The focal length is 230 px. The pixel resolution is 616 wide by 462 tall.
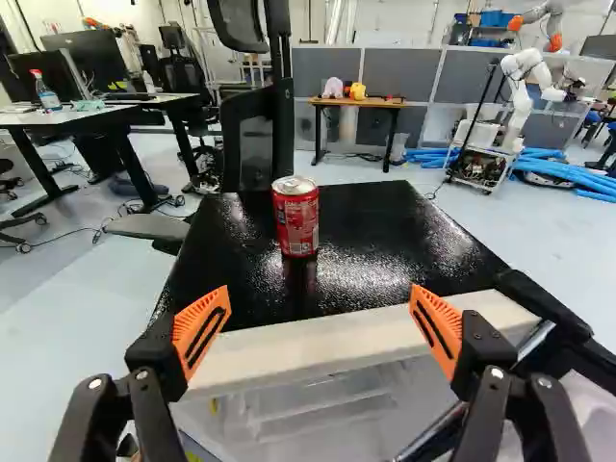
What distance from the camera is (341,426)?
74.6 centimetres

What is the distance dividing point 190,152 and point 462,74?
2907 millimetres

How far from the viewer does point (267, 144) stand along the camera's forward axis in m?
0.619

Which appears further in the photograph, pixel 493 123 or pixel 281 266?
pixel 493 123

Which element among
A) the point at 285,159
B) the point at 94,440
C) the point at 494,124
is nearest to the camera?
the point at 94,440

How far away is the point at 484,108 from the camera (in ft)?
7.148

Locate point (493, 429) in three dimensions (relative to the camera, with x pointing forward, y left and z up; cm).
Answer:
(8.3, -6.5, -7.0)

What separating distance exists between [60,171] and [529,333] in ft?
13.637

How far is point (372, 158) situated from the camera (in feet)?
10.231

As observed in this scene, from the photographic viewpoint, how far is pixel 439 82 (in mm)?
2484

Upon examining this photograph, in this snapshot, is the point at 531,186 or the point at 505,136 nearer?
the point at 505,136

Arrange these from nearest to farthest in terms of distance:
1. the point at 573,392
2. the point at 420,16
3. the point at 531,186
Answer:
the point at 573,392, the point at 531,186, the point at 420,16

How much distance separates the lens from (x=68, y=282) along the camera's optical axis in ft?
4.477

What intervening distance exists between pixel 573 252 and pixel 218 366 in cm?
241.6

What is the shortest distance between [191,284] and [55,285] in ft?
5.818

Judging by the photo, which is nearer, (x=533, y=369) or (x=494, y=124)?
(x=533, y=369)

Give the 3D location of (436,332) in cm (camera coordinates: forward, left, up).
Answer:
(13.9, -7.2, -5.5)

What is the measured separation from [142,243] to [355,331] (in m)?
1.936

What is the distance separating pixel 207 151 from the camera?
275.6 centimetres

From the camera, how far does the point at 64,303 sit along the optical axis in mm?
1238

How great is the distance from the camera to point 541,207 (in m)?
2.152

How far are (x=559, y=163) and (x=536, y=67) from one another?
1.314 metres

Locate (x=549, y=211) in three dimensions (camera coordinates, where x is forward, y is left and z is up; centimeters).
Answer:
(209.6, -215.5, 28.1)
